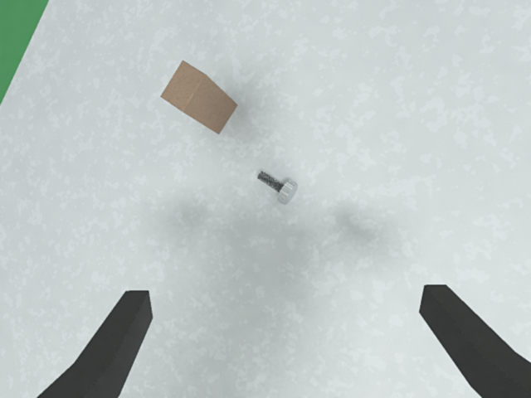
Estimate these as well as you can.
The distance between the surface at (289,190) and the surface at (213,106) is 3.5 inches.
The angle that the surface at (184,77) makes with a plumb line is 90 deg.
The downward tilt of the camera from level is 72 deg.
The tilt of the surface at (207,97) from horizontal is 90 deg.
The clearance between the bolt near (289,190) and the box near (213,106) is 2.2 inches.
